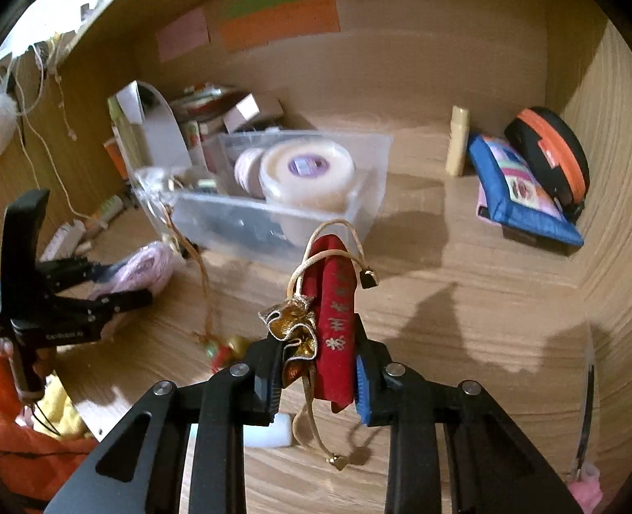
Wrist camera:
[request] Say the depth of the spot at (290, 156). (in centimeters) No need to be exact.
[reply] 18 centimeters.
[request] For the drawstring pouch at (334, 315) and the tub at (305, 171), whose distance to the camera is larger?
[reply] The tub.
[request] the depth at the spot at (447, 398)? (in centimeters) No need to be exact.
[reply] 6 centimeters.
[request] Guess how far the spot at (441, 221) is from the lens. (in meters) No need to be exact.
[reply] 0.25 meters.
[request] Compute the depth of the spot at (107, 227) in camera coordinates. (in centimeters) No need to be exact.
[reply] 35 centimeters.
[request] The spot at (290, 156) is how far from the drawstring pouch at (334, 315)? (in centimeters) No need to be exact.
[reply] 13 centimeters.
